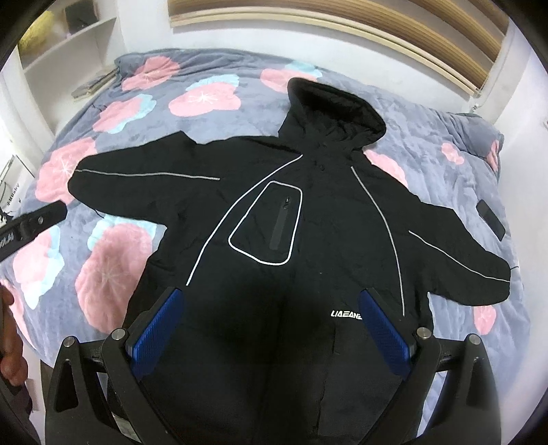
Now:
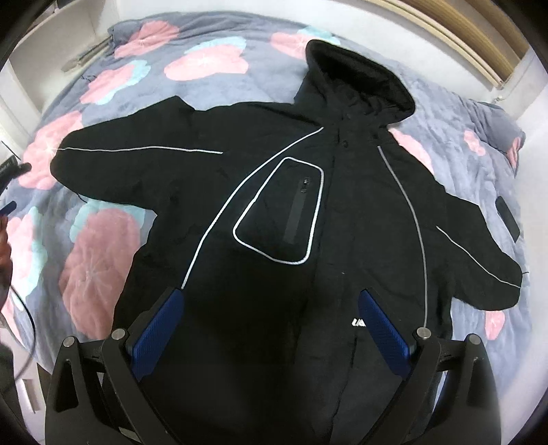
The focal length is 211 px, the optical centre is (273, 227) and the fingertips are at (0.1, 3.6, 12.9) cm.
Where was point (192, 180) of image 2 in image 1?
[195, 201]
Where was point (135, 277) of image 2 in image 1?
[148, 278]
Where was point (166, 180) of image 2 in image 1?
[174, 200]
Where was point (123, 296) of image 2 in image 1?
[135, 295]
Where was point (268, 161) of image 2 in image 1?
[256, 185]
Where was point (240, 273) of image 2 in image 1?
[234, 273]
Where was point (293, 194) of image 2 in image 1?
[277, 210]
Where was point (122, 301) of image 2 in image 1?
[135, 298]
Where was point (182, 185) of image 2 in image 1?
[187, 204]
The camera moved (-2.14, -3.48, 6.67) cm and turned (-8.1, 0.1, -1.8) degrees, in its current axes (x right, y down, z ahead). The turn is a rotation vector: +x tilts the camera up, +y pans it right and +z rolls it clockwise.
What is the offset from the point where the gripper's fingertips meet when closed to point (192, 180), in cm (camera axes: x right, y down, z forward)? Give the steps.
Same point in image 1: (195, 201)
Lens distortion: too large to triangulate
Depth ≈ 28.9 cm
Right of the camera ≈ -12.0 cm
Down from the camera ≈ -6.9 cm
From the fingertips = (right, down, depth) - fingertips = (-12.0, -6.9, 28.9) - (0.1, 3.6, 12.9) = (-12.1, -10.5, 16.0) cm
Between the fingers? no
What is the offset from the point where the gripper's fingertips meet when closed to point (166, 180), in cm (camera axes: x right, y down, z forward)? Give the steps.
Same point in image 1: (174, 200)
Lens distortion: too large to triangulate
Depth ≈ 28.2 cm
Right of the camera ≈ -16.1 cm
Down from the camera ≈ -7.1 cm
From the fingertips = (right, down, depth) - fingertips = (-16.1, -7.1, 28.2) - (0.1, 3.6, 12.9) = (-16.2, -10.7, 15.3) cm
Between the fingers? no
